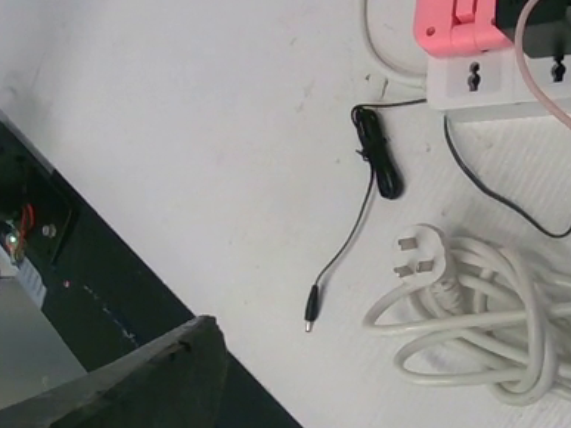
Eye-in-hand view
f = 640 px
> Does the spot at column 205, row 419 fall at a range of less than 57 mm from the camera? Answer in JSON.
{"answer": false}
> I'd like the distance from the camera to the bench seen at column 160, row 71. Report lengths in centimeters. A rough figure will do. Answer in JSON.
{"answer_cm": 59}
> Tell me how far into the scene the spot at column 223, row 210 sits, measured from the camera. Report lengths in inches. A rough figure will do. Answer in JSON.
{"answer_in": 21}
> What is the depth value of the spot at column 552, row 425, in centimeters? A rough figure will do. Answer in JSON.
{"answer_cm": 33}
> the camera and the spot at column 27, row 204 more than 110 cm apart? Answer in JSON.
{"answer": false}
